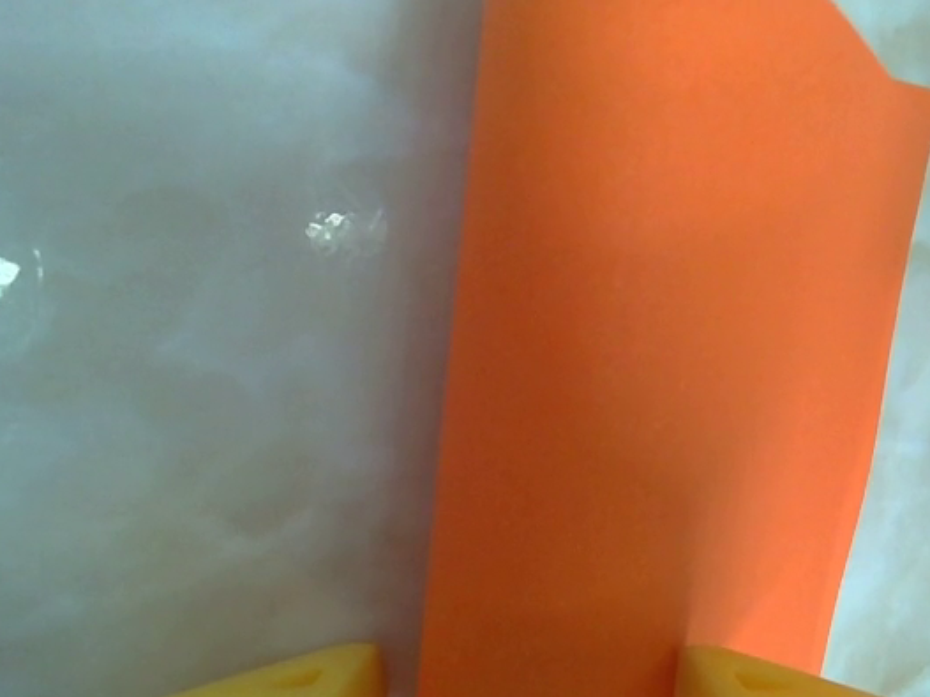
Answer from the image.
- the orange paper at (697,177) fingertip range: 0.07 m
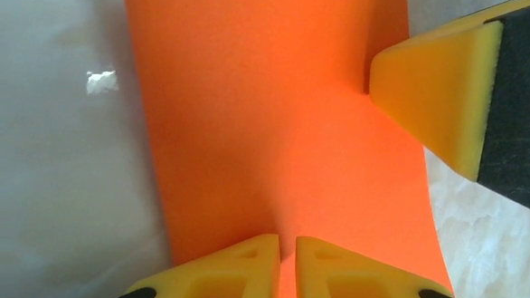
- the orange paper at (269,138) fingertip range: 0.03 m
